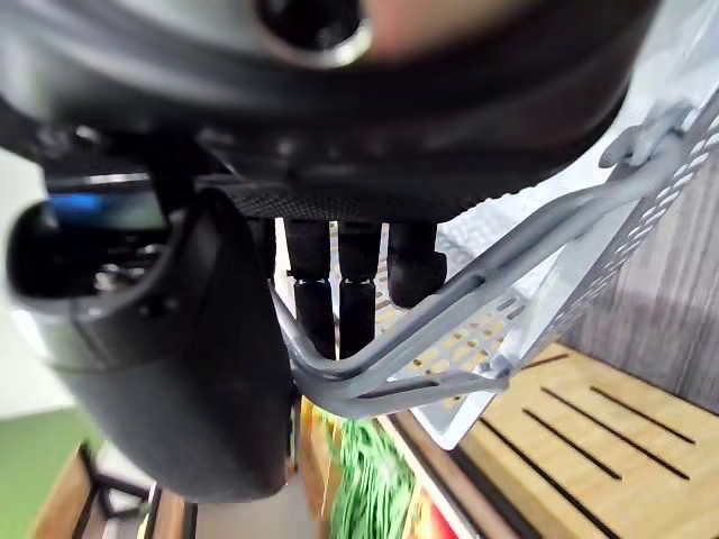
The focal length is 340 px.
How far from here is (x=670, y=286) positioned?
65.9cm

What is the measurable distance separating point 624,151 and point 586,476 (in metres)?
0.52

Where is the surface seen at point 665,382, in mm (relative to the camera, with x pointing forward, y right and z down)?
(656, 585, 212)

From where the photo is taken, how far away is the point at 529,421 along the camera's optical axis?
1.867 ft

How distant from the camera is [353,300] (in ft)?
0.47

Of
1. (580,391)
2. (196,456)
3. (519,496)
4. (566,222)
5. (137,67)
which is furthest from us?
(580,391)

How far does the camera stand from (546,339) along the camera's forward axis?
7.38 inches

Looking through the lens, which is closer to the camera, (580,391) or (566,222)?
(566,222)

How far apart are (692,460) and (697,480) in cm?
3.4

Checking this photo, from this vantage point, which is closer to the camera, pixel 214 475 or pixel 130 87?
pixel 130 87

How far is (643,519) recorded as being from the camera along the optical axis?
1.324 feet

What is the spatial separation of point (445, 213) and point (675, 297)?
82.0 cm

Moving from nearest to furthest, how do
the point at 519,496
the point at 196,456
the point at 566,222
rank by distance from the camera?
the point at 196,456, the point at 566,222, the point at 519,496

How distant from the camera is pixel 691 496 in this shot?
42.3 centimetres

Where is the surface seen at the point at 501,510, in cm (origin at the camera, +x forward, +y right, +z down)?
(42.2, 16.9, 29.5)

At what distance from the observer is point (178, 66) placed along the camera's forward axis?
37 mm

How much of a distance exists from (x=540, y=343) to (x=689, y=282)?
2.236 feet

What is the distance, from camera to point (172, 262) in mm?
44

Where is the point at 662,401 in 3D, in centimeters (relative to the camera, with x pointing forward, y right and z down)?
(58.3, 51.5, 22.2)

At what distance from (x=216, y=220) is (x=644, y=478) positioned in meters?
0.64

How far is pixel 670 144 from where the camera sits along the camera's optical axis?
0.12 metres

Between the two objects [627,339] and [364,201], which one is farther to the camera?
[627,339]

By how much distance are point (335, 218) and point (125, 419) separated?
5.6 cm
